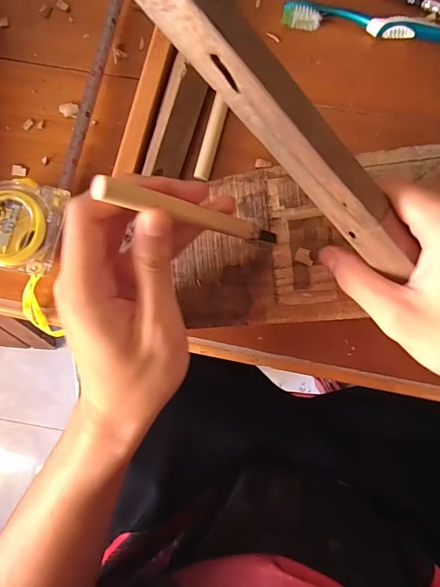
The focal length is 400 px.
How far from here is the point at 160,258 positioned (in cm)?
20.2

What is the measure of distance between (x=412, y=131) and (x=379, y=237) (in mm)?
154

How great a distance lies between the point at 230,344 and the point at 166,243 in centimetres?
13.7

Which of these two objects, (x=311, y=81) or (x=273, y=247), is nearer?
(x=273, y=247)

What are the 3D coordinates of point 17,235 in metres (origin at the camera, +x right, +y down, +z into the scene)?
(-0.150, -0.044, 0.298)

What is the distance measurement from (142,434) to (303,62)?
0.299 m

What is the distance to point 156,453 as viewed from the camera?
402mm

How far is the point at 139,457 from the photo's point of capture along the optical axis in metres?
0.396

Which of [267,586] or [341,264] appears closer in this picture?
[341,264]

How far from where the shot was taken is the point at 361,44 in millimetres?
311

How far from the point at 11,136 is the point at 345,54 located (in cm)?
27.9

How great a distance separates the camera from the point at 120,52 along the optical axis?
326mm

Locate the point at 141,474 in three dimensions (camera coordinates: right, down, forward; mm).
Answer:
(-76, 175, 395)

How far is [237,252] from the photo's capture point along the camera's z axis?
0.915 feet

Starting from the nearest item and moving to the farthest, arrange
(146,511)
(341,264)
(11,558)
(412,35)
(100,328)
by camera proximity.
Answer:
1. (100,328)
2. (341,264)
3. (11,558)
4. (412,35)
5. (146,511)

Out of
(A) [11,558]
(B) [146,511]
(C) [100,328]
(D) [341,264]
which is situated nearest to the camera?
(C) [100,328]

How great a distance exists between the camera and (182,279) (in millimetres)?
281

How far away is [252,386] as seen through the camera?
18.20 inches

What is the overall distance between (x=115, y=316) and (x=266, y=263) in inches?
4.72

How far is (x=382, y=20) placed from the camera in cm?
29.8

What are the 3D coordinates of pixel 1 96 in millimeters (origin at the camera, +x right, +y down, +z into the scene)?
(-182, -164, 332)

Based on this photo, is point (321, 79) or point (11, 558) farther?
point (321, 79)

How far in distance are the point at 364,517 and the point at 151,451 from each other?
20.9 centimetres
